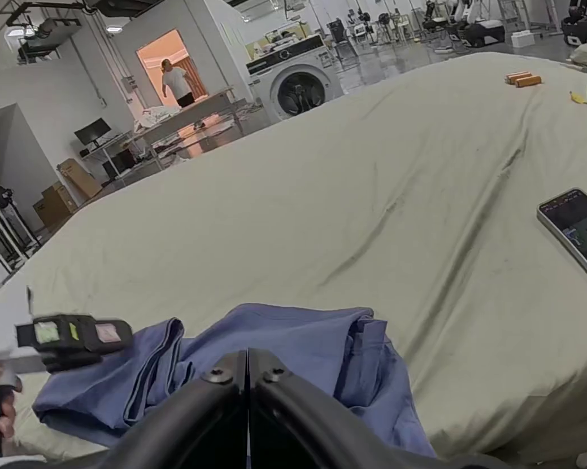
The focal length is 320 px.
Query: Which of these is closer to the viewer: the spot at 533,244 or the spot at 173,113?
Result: That's the spot at 533,244.
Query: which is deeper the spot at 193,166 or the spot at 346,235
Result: The spot at 193,166 is further away.
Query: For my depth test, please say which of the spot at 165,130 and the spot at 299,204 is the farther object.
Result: The spot at 165,130, by depth.
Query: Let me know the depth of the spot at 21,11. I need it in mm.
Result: 3060 mm or so.
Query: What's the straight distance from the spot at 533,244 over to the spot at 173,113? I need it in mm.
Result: About 2536 mm apart.
